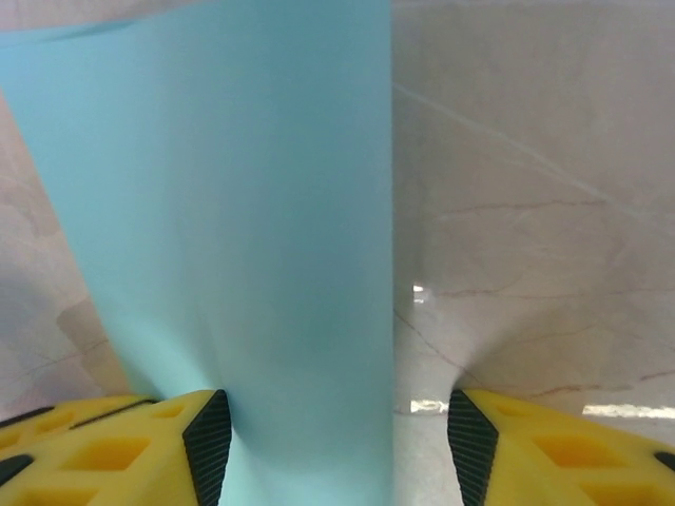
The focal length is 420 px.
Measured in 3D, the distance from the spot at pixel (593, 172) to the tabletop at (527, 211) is 1.1 cm.
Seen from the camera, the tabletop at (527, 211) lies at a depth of 6.7 cm.
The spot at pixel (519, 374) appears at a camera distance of 8.3 cm.
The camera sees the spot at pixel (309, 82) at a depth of 6.7 cm.
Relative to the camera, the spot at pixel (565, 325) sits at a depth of 7.5 cm.
